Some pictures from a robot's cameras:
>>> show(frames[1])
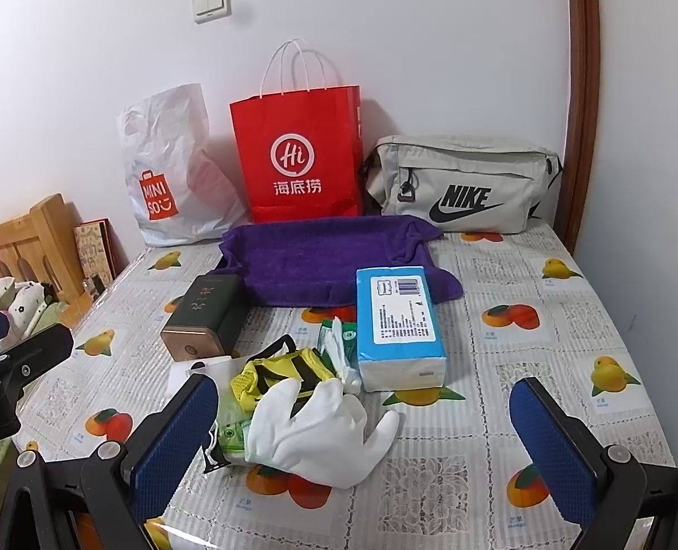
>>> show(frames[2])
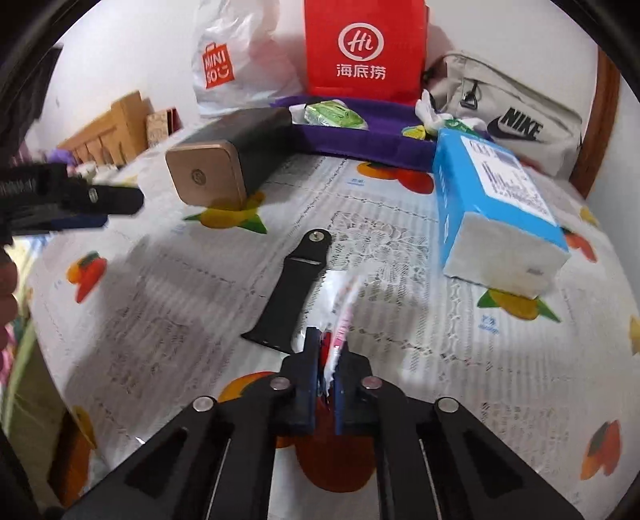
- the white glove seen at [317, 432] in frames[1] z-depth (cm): 27.6
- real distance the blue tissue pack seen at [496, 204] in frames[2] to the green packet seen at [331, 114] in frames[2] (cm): 24.2
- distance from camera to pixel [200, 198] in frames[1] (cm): 62.2
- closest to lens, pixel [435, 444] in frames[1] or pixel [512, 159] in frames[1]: pixel [435, 444] in frames[1]
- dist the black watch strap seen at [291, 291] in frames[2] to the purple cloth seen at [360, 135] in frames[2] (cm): 19.1
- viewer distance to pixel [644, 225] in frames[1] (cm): 43.0
